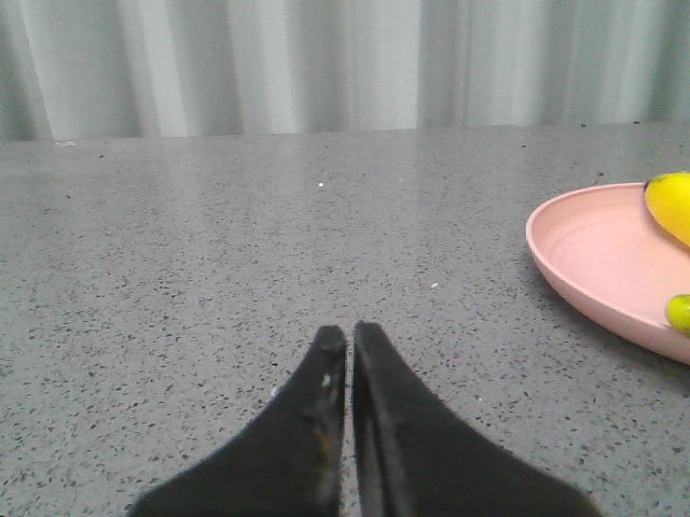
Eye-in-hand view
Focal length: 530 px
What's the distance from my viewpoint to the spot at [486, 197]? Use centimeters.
Somewhere near 44.3 cm.
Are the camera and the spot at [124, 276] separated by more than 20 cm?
Yes.
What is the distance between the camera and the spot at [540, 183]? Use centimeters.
46.8 cm.
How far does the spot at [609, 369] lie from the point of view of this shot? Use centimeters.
Looks like 24.1 cm.
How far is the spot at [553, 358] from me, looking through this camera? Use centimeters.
Maybe 24.9 cm.
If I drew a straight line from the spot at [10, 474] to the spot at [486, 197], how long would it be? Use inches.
They're about 14.3 in apart.
